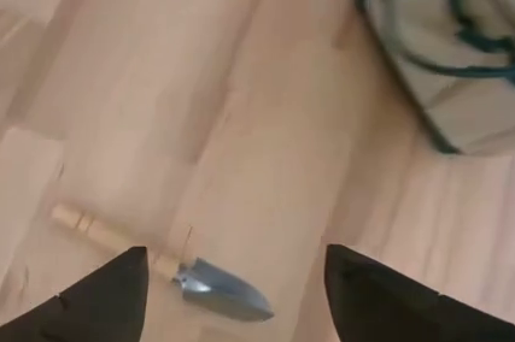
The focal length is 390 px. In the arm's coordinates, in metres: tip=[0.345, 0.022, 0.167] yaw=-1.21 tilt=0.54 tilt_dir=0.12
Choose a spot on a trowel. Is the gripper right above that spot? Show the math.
Trowel: pixel (214, 289)
Going straight down, the gripper lands at: (180, 259)
Error right in the image ≈ 0.024 m
Error up in the image ≈ -0.021 m
Image right, in the arm's axes = (cos(yaw), sin(yaw)) = (cos(-1.21), sin(-1.21)) = (0.353, -0.936)
Image up, in the arm's axes = (-sin(yaw), cos(yaw)) = (0.936, 0.353)
Move = error right · image right + error up · image up = 0.024 · (0.353, -0.936) + (-0.021) · (0.936, 0.353) = (-0.011, -0.030) m
New position = tip + move = (0.345, 0.022) + (-0.011, -0.030) = (0.334, -0.008) m
Distance to move = √((-0.011)² + (-0.030)²) = 0.032 m
Lined up (within 0.02 m)? 0.032 ≥ 0.02, so no
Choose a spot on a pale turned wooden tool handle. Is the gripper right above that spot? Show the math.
Pale turned wooden tool handle: pixel (75, 218)
Going straight down, the gripper lands at: (180, 259)
Error right in the image ≈ -0.074 m
Error up in the image ≈ 0.028 m
Image right, in the arm's axes = (cos(yaw), sin(yaw)) = (cos(-1.21), sin(-1.21)) = (0.353, -0.936)
Image up, in the arm's axes = (-sin(yaw), cos(yaw)) = (0.936, 0.353)
Move = error right · image right + error up · image up = -0.074 · (0.353, -0.936) + 0.028 · (0.936, 0.353) = (0.000, 0.079) m
New position = tip + move = (0.345, 0.022) + (0.000, 0.079) = (0.345, 0.101) m
Distance to move = √(0.000² + 0.079²) = 0.079 m
Lined up (within 0.02 m)? 0.079 ≥ 0.02, so no
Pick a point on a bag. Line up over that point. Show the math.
Bag: pixel (485, 35)
Going straight down, the gripper lands at: (180, 259)
Error right in the image ≈ 0.169 m
Error up in the image ≈ 0.132 m
Image right, in the arm's axes = (cos(yaw), sin(yaw)) = (cos(-1.21), sin(-1.21)) = (0.353, -0.936)
Image up, in the arm's axes = (-sin(yaw), cos(yaw)) = (0.936, 0.353)
Move = error right · image right + error up · image up = 0.169 · (0.353, -0.936) + 0.132 · (0.936, 0.353) = (0.183, -0.112) m
New position = tip + move = (0.345, 0.022) + (0.183, -0.112) = (0.528, -0.090) m
Distance to move = √(0.183² + (-0.112)²) = 0.215 m
Lined up already (within 0.02 m)? 0.215 ≥ 0.02, so no
